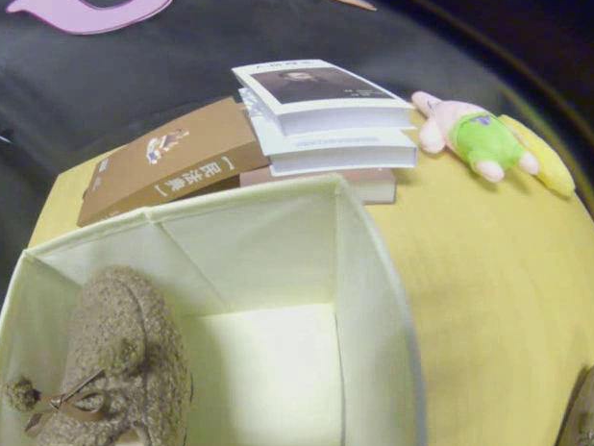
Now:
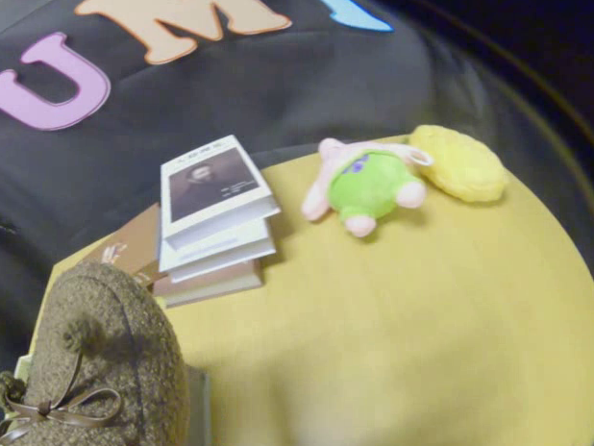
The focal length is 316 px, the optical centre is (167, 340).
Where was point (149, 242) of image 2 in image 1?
[232, 128]
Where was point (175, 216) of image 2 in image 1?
[283, 100]
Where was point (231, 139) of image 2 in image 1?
[321, 62]
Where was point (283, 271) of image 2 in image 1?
[409, 193]
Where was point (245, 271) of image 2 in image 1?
[381, 178]
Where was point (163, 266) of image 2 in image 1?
[268, 150]
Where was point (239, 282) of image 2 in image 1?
[373, 190]
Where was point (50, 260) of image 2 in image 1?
[51, 173]
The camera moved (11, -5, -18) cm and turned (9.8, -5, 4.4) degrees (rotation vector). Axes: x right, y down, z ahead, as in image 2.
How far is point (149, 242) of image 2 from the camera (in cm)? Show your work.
Match in image 1: (232, 128)
Lens distortion: too large to triangulate
Depth by eye ≈ 49.3 cm
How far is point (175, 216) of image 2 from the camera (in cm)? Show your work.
Match in image 1: (283, 100)
Lens distortion: too large to triangulate
Depth by eye ≈ 43.6 cm
